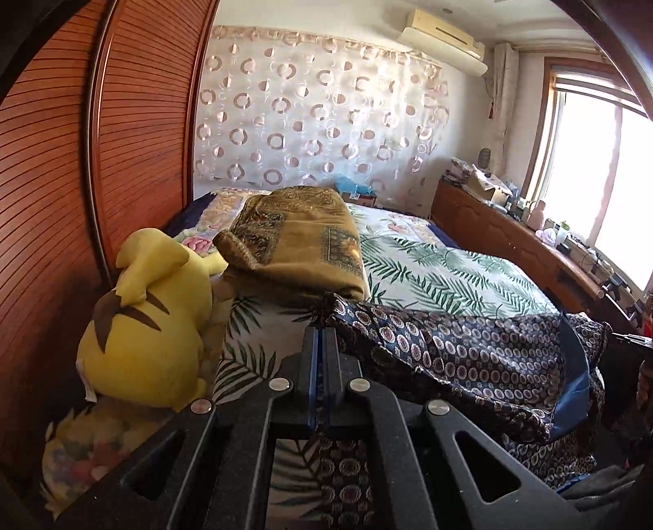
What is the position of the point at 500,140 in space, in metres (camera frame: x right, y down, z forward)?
(1.585, -1.181, 1.564)

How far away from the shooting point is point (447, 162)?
1969 mm

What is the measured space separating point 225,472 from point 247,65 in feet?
7.319

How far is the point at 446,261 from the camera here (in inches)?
18.18

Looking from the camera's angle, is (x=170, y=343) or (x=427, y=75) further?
(x=427, y=75)

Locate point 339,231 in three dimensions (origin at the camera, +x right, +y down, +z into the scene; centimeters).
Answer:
(2.6, -5.8, 34.3)

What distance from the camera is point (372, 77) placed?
154.5 centimetres

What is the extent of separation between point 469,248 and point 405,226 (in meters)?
0.739

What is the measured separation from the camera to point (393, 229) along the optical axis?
130.4 centimetres

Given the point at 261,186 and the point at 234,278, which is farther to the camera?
the point at 261,186

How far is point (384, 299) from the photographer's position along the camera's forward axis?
0.325 metres

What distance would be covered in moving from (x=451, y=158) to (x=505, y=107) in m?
0.777

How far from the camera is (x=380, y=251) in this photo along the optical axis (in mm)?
437

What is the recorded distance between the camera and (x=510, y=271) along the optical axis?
500 mm

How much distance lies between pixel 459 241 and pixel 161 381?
2.108 metres

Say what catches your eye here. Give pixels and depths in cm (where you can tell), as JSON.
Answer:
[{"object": "folded gold blanket", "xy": [298, 240], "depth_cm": 30.9}, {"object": "patterned garment", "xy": [469, 358]}, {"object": "yellow plush toy", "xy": [151, 322], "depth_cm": 31.6}, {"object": "wooden wardrobe", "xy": [61, 183]}]

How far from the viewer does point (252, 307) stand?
268mm

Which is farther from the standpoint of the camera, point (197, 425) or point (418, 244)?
point (418, 244)
